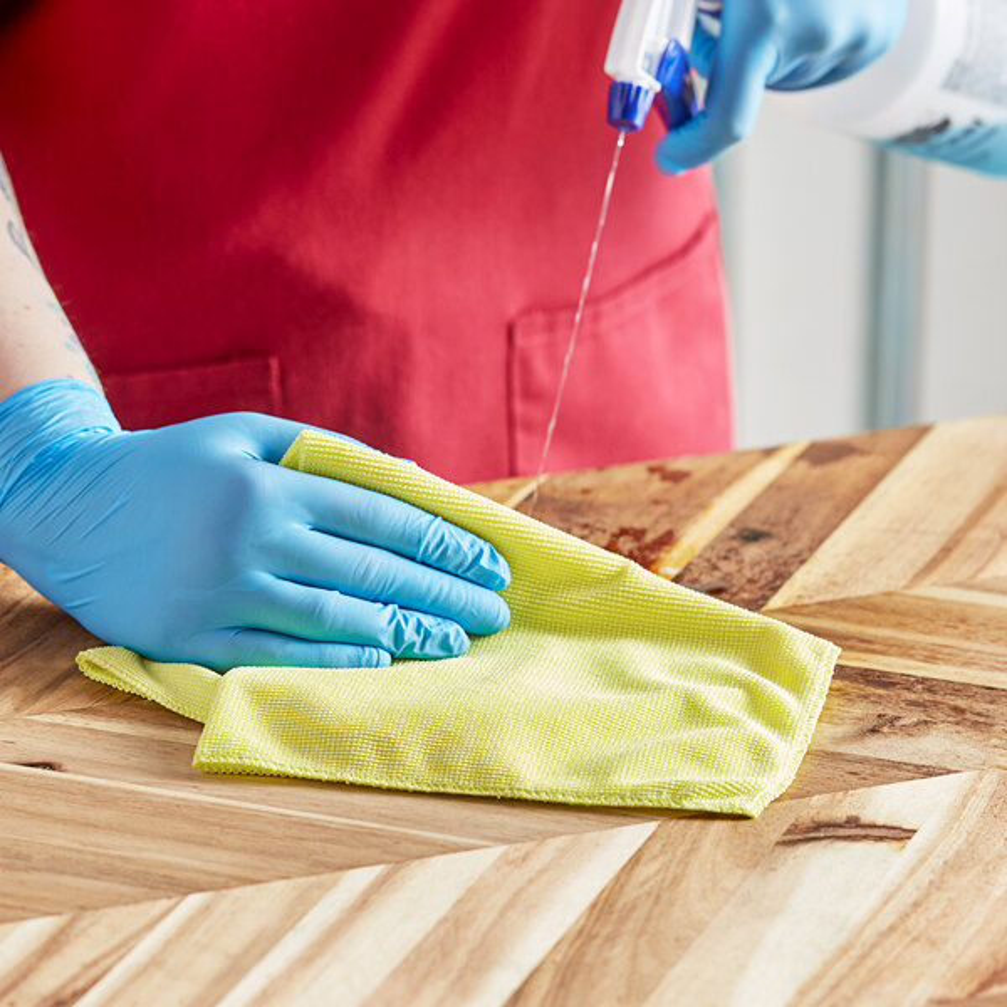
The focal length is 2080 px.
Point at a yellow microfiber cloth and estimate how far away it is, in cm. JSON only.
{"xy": [527, 687], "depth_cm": 71.0}
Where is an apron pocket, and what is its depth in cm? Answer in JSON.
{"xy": [630, 368], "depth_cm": 106.0}
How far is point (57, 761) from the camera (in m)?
0.692
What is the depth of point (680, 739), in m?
0.678
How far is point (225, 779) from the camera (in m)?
0.678
